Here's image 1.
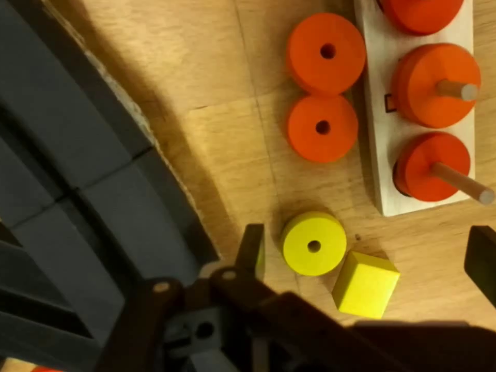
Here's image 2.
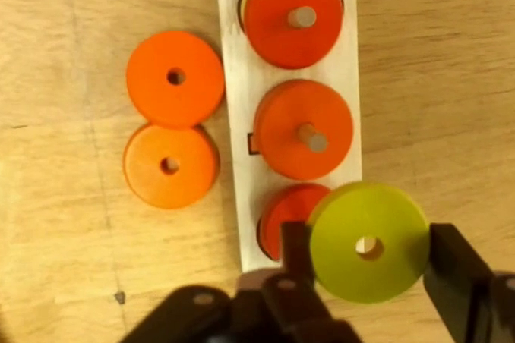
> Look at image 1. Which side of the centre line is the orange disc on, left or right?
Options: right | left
right
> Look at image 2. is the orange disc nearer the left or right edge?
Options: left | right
left
